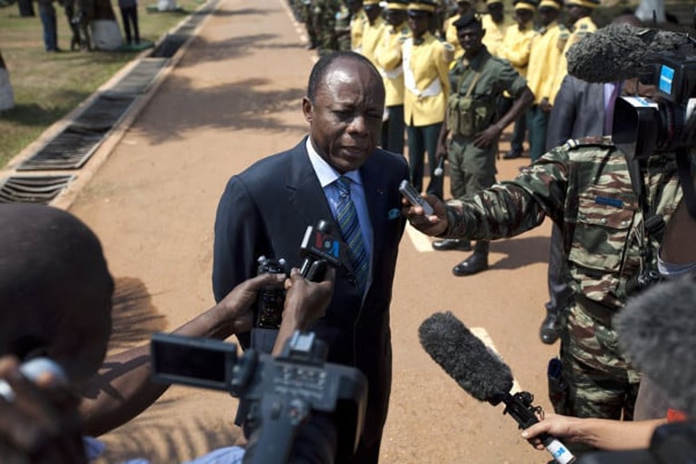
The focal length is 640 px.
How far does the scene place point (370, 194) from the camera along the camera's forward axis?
238 centimetres

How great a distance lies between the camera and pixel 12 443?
2.61 ft

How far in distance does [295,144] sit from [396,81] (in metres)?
2.20

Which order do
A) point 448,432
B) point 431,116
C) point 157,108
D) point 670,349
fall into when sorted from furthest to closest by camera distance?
point 157,108 → point 431,116 → point 448,432 → point 670,349

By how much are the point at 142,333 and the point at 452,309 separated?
88.2 inches

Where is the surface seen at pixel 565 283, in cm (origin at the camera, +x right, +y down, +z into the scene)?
(89, 21, 264)

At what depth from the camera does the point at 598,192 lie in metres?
2.36

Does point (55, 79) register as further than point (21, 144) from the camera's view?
Yes

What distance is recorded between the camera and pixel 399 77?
283 inches

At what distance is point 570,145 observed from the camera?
8.05 feet

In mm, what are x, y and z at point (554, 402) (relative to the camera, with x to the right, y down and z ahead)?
(879, 727, 2740)

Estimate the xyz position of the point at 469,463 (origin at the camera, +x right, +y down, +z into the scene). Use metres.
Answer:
(0.63, 1.20, 3.35)

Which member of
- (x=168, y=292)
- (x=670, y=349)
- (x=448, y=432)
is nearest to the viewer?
(x=670, y=349)

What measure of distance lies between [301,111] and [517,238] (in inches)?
223

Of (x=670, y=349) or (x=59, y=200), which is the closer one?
(x=670, y=349)

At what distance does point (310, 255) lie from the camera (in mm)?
1864

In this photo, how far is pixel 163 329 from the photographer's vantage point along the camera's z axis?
14.9ft

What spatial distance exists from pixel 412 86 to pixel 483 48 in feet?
3.28

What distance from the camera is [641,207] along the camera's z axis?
230cm

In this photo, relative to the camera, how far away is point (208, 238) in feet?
19.9

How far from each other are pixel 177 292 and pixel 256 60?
1172 cm

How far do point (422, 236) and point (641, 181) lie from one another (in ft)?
12.6
